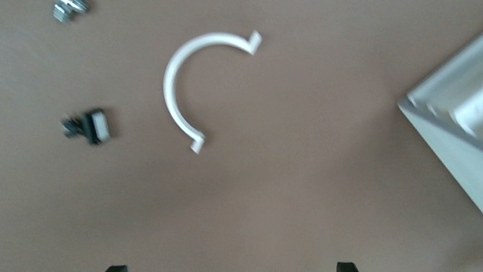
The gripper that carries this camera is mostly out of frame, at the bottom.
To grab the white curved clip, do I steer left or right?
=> left
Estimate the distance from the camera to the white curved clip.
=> 49.7 centimetres
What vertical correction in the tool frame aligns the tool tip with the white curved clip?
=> up 17.2 centimetres
